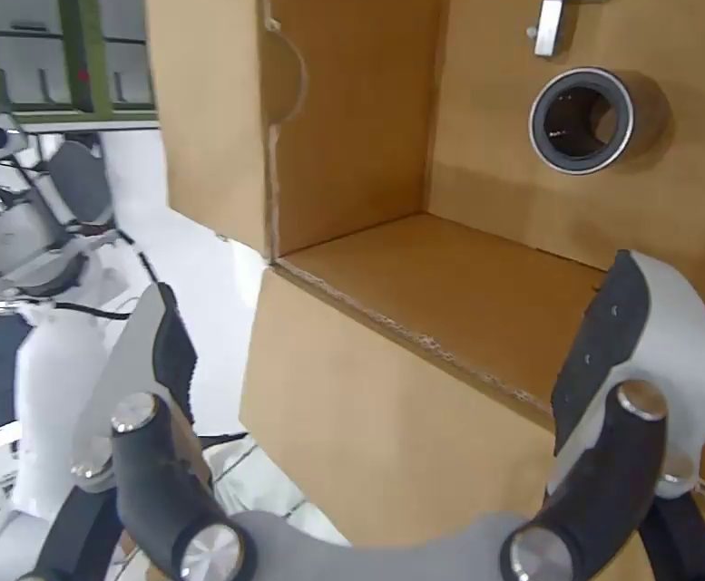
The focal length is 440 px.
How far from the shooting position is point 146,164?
8.144 feet

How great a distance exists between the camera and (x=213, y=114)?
273 mm

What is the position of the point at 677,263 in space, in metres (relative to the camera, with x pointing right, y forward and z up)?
(0.196, 0.237, 0.016)

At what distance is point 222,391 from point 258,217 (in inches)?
92.78

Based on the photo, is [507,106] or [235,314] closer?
[507,106]

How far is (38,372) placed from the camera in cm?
43.2

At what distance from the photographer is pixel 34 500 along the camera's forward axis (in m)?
0.47

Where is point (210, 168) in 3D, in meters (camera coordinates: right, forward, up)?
(-0.097, 0.296, 0.083)

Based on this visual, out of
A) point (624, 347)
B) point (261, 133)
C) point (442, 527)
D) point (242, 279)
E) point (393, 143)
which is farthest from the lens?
point (242, 279)

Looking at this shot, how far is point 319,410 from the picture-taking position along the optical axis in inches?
10.24

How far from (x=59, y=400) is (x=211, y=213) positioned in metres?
0.28

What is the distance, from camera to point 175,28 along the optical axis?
26.9 cm

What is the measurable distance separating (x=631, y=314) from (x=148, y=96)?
2.00 metres

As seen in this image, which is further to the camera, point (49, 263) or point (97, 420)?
point (49, 263)

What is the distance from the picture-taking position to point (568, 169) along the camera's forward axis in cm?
20.5

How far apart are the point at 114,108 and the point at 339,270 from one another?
5.729 ft

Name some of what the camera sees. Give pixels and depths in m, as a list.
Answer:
- L-shaped bracket (553, 23): 0.224 m
- cylinder (645, 118): 0.190 m

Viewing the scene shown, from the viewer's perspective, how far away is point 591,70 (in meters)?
0.18
